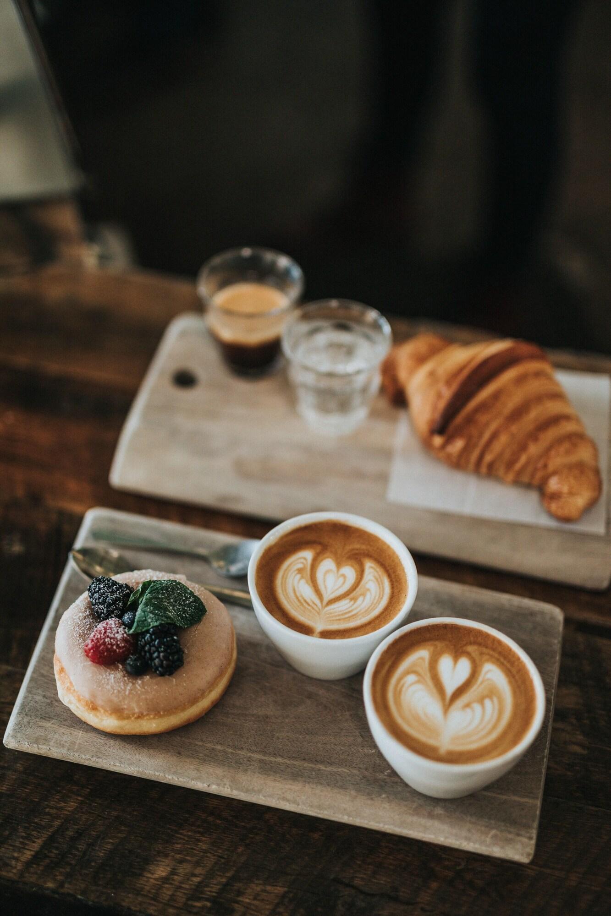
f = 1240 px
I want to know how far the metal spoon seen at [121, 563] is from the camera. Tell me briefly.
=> Looks like 69.7 centimetres.
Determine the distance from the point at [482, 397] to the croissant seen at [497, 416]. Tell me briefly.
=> Looks like 1.5 centimetres.
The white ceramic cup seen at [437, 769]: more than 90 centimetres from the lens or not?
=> no
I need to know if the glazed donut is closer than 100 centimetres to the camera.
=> yes
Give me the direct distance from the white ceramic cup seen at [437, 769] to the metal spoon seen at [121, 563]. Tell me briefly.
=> About 22.2 centimetres, straight-line.
